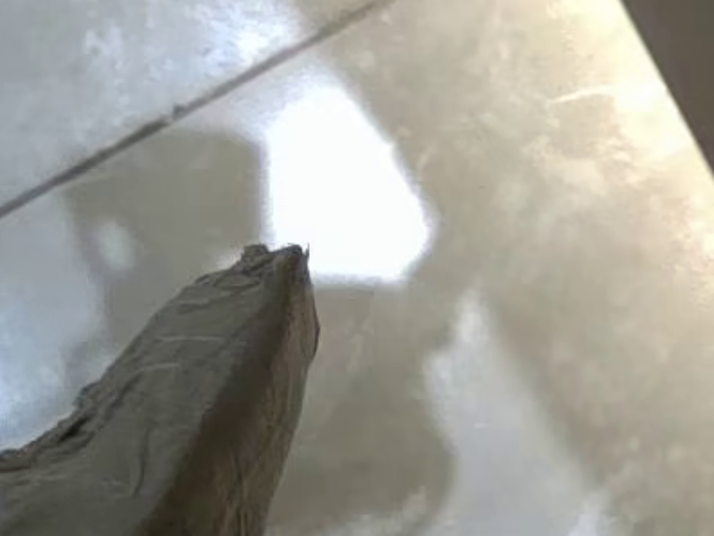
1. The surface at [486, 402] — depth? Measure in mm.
The surface at [486, 402] sits about 582 mm away.
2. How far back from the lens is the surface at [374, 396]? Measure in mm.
579 mm.
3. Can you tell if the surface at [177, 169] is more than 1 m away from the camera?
No
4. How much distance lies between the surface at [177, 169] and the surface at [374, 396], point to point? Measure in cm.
About 13.7 cm apart.
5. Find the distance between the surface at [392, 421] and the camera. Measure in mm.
580 mm.
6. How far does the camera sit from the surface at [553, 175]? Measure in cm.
Looks like 57.8 cm.
